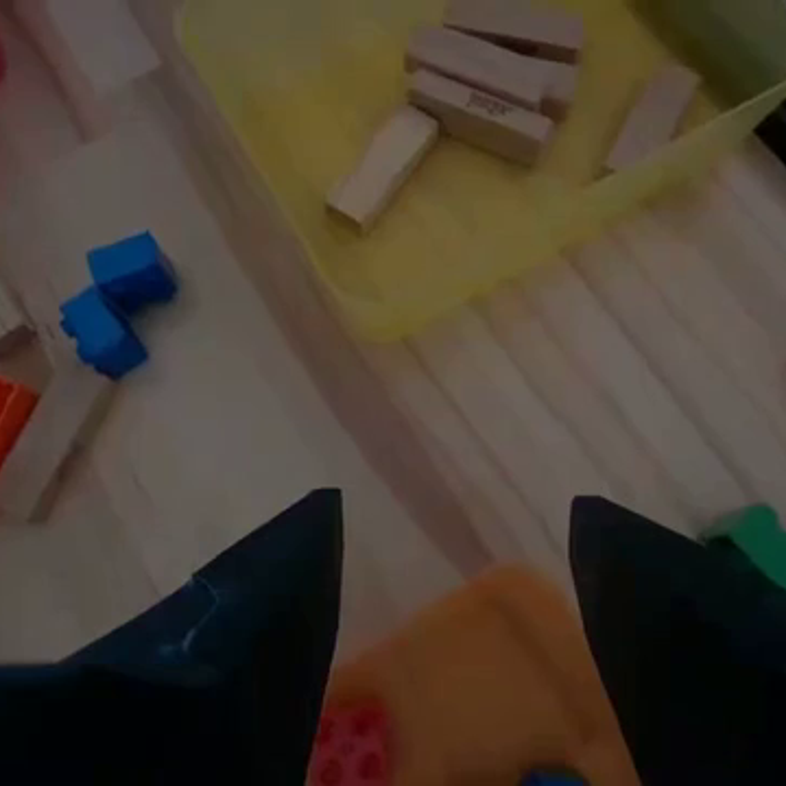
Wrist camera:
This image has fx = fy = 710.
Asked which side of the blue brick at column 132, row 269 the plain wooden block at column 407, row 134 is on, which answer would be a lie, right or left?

left

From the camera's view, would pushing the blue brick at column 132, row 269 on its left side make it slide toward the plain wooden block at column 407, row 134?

yes

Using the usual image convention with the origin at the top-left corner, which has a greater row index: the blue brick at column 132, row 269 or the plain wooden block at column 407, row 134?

the blue brick

